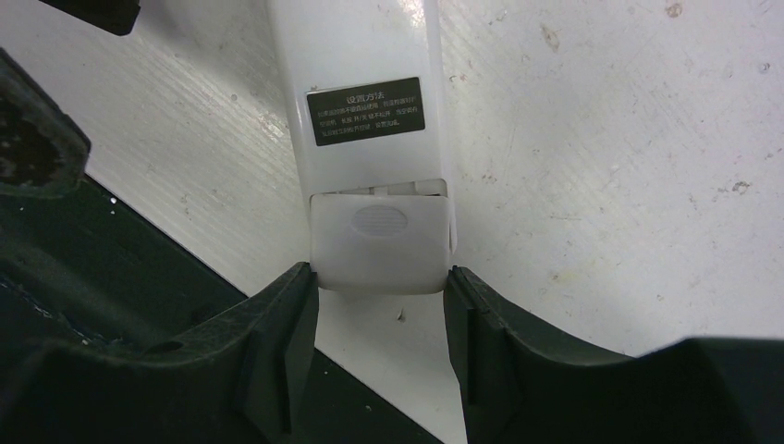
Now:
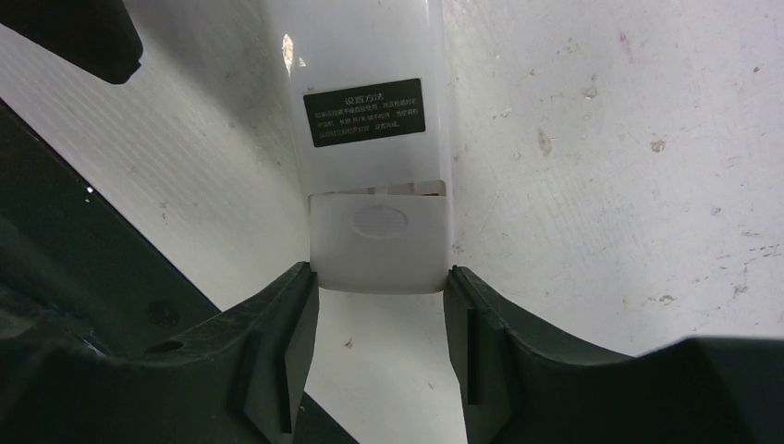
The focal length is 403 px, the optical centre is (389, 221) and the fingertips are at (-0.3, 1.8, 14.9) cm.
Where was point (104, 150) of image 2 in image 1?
[120, 154]
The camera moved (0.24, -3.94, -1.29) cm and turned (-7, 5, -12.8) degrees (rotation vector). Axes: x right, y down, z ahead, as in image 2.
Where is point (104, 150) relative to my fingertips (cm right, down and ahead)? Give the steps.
Same point in image 1: (120, 154)
Lens distortion: small
Without the rotation = (120, 154) rotated by (7, -5, 12.8) degrees = (84, 27)
Shift in y = 27 - 150 = -123 px
Pixels from centre = 27 - 221 = -194 px
Depth = (focal length * move down - pixels from centre * move ahead) / shift = (403 * (-3.94) - (-194) * (-1.29)) / (-123) = (-1587.82 - 250.26) / (-123) = -1838.08 / (-123) = 14.9 cm
Right of the camera: about -10.7 cm
Down from the camera: about -2.7 cm
Offset = (right, down, depth) - fingertips = (-10.7, -2.7, 14.9) - (-0.3, 1.8, 14.9) = (-10.4, -4.5, 0.0) cm
Between the fingers? no
